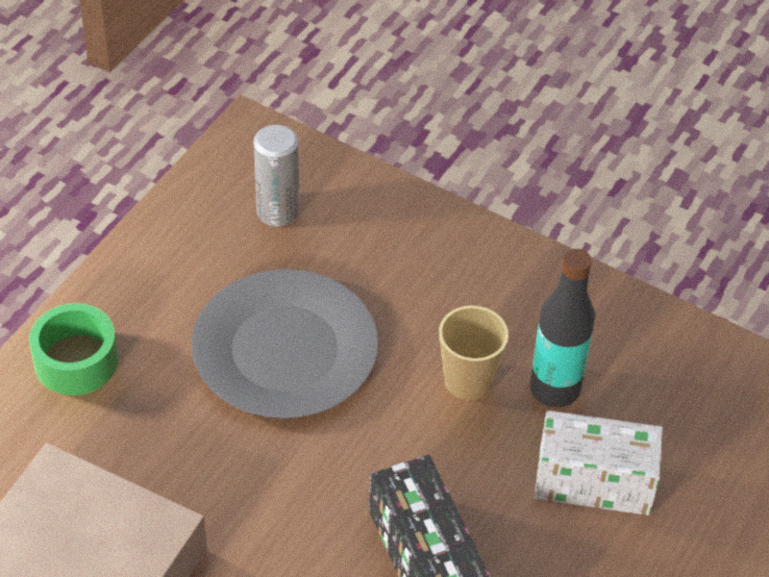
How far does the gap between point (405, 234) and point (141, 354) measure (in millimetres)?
366

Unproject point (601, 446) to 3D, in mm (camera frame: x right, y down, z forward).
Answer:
(235, 171, 1926)

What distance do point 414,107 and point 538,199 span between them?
1.138 ft

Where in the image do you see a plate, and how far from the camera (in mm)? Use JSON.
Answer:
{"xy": [285, 343], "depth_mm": 2093}

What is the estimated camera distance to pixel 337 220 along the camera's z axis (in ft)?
7.289

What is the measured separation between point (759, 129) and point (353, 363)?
5.955ft

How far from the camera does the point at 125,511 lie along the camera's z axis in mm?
1865

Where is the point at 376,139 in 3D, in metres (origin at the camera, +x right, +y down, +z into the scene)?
(-0.017, -0.300, 3.592)

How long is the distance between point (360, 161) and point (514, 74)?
4.904 ft

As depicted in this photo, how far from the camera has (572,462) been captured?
1.912 meters

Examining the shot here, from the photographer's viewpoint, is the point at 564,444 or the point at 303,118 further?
the point at 303,118

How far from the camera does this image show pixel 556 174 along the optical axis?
354.6cm

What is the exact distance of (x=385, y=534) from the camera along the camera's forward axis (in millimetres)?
1907

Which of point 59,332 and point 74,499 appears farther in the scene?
point 59,332

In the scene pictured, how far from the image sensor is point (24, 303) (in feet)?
10.837

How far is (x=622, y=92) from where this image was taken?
3.697m

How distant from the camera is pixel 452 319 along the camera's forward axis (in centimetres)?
202.3

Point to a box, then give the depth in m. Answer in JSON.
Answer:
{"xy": [599, 463], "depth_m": 1.912}

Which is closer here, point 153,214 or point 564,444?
point 564,444
